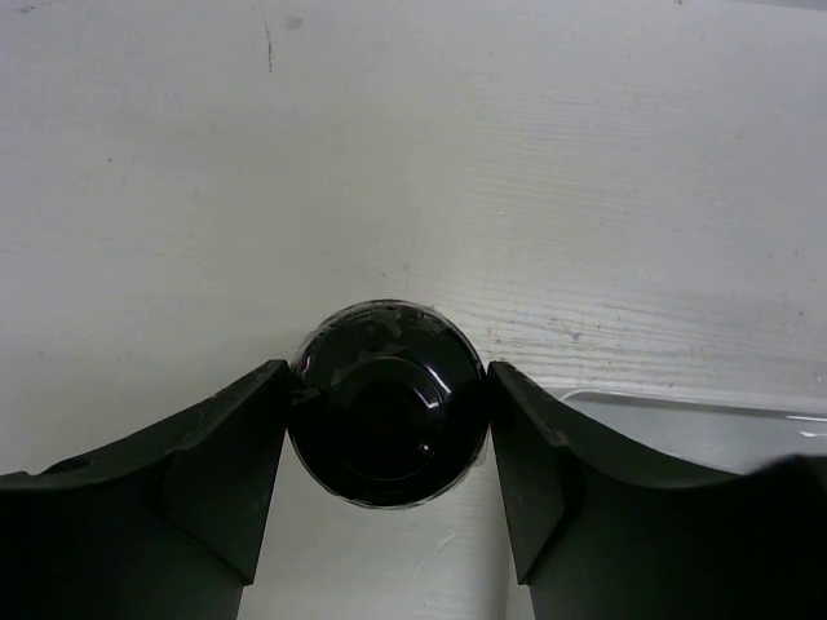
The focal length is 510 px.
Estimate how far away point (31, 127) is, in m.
0.25
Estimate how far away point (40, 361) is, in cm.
24.0
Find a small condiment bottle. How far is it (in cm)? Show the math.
Position in the image: (385, 403)
Edges: (382, 300), (391, 506)
Span in the image = √((391 − 382)² + (506 − 300)²) = 206 px
Physical span ≈ 5.5 cm
Distance from the camera = focal length × physical span / span in the image = 510 × 5.5 / 206 = 13.6 cm
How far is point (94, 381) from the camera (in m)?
0.24
